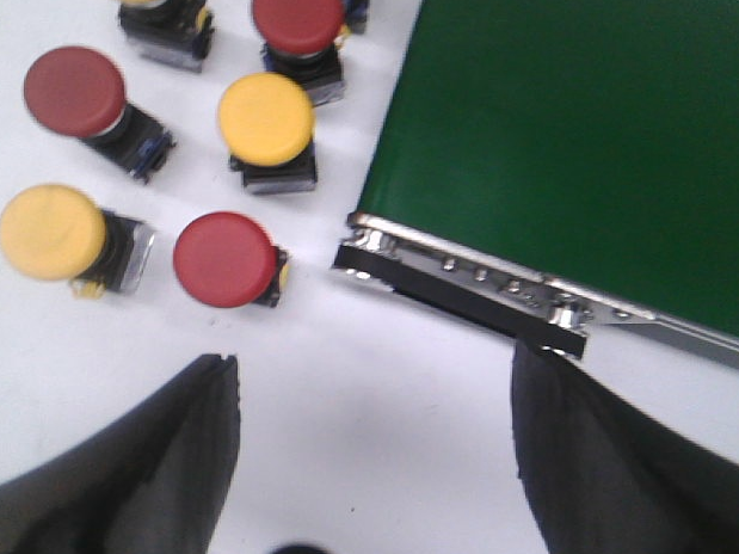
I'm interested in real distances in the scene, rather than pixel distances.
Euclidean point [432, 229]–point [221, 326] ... 12.3 centimeters.
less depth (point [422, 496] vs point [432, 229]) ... Point [432, 229].
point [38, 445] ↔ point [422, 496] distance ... 18.4 centimeters.
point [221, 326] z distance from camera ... 29.4 centimeters.
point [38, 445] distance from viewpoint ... 28.3 centimeters.
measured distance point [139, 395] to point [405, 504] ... 14.0 centimeters.
